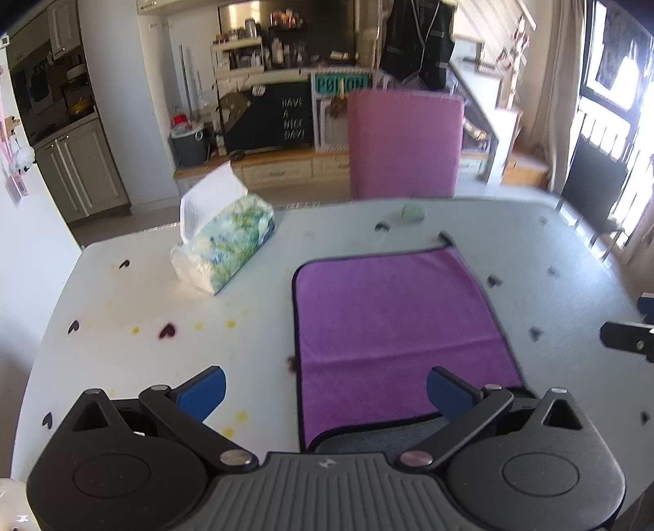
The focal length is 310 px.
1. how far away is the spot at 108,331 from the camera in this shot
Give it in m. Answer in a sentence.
In this image, the depth of the spot at 108,331 is roughly 0.40 m.
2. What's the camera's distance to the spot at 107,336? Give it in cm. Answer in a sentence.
The z-distance from the camera to the spot at 107,336 is 39 cm.
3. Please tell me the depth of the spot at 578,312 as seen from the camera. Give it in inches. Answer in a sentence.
The distance from the camera to the spot at 578,312 is 16 in.
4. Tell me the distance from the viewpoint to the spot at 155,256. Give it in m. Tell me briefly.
The spot at 155,256 sits 0.51 m from the camera.
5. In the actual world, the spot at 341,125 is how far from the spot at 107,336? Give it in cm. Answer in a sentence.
The direct distance between the spot at 341,125 and the spot at 107,336 works out to 185 cm.
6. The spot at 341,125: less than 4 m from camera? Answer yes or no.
Yes
